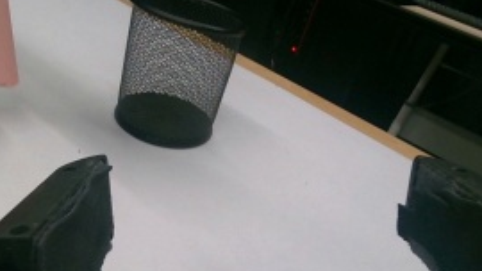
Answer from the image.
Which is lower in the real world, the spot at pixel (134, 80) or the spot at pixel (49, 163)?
The spot at pixel (49, 163)
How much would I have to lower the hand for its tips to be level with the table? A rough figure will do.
10 centimetres
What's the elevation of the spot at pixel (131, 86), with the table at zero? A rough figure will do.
4 centimetres
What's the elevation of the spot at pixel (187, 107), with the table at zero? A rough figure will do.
4 centimetres
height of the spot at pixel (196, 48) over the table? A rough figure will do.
8 centimetres
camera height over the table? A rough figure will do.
16 centimetres
